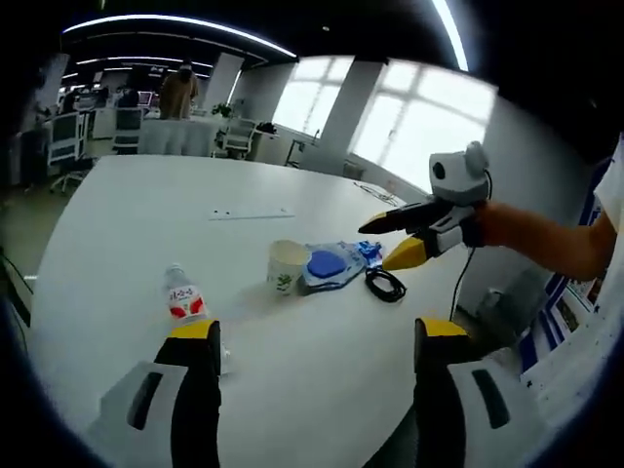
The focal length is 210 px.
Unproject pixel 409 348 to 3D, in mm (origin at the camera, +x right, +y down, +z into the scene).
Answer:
(184, 233, 333)

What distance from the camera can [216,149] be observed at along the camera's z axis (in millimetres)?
2886

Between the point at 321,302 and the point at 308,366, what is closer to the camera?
the point at 308,366

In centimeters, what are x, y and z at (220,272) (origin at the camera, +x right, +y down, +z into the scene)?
(-17.7, 7.4, 34.2)

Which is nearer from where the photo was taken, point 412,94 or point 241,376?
point 241,376

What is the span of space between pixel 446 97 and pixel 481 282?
2.333 m

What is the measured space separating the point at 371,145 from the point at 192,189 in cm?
266.7

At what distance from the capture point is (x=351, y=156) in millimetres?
2913

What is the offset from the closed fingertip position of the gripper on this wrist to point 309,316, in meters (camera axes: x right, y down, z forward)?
(-0.012, 0.096, 0.212)

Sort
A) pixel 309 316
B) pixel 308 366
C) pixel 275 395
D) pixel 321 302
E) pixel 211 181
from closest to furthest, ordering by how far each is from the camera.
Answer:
pixel 275 395, pixel 308 366, pixel 309 316, pixel 321 302, pixel 211 181

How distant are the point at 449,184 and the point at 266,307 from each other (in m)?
0.325

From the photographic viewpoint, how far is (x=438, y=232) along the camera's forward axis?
187 mm

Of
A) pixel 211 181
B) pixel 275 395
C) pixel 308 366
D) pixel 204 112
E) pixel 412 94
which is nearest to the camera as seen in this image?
pixel 275 395

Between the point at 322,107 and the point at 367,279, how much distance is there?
3.642 metres

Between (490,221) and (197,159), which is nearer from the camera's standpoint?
(490,221)

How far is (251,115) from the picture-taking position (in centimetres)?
472.0

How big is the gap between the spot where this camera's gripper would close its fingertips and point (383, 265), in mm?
102

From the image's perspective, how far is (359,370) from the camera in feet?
0.865

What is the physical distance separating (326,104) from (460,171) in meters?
3.705

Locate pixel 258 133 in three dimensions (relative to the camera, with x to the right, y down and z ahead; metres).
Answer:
(-0.980, -1.646, 3.047)

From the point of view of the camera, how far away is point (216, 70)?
368.3 centimetres

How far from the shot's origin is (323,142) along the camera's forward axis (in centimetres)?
323.0

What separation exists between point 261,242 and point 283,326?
228 mm

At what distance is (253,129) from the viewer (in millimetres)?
2964

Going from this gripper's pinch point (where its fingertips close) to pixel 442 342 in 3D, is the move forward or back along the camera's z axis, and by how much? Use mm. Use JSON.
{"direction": "back", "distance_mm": 50}

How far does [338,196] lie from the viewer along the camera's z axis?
1.097 m

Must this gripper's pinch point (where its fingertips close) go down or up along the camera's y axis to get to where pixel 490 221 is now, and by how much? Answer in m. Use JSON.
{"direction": "up", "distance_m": 0.064}
